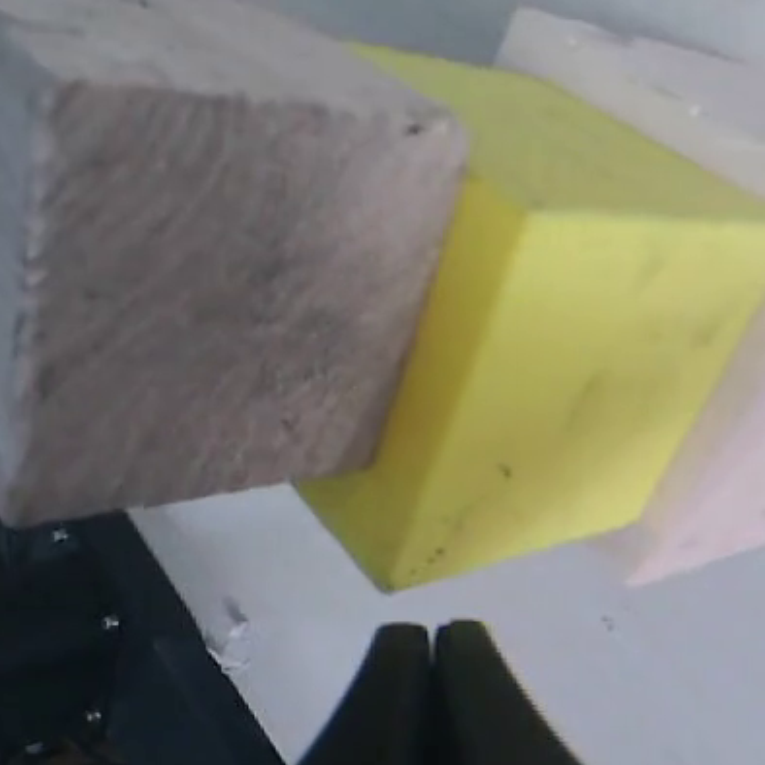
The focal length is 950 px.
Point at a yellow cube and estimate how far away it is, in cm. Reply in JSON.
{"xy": [606, 272], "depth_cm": 12.5}
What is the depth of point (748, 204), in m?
0.144
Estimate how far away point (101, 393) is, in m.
0.100
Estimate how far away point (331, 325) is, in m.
0.113
